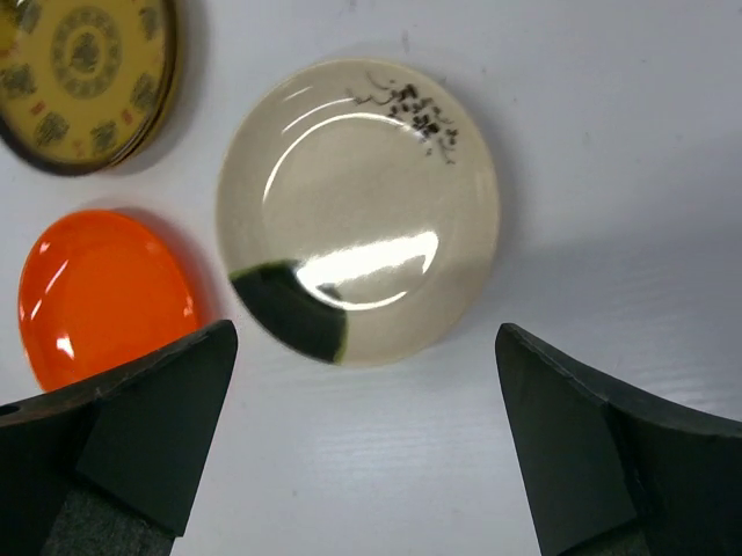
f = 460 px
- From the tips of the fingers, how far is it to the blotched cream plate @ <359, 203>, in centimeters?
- ~11.0 cm
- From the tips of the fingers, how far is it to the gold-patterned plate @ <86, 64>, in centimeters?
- ~27.0 cm
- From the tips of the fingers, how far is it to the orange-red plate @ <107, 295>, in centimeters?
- ~23.1 cm
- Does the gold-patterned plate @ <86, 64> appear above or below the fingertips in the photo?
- above
